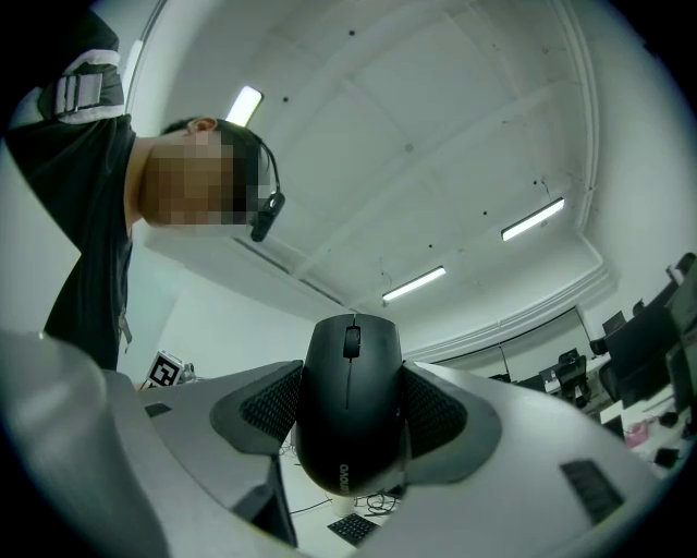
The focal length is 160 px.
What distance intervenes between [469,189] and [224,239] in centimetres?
406.9

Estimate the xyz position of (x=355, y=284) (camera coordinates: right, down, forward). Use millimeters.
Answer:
(87, 125, 3656)

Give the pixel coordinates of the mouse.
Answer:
(349, 365)

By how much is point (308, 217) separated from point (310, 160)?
0.853 meters

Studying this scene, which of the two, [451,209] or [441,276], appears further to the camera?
[441,276]

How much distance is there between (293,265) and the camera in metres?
3.204

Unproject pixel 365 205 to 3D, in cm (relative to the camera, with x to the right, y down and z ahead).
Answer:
(18.7, -101.0, 212.9)

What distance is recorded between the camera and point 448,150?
1461 mm

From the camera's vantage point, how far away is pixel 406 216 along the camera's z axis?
92.68 inches

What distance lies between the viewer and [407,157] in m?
1.716

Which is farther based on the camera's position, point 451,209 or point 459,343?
point 459,343

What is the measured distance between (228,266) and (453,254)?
381.5 centimetres

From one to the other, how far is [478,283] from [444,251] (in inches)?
46.44

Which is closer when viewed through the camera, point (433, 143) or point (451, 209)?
point (433, 143)

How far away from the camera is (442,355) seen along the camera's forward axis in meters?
3.182

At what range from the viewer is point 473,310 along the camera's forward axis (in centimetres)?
290.6

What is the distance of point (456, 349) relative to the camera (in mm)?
2895

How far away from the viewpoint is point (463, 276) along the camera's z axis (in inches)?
124.61
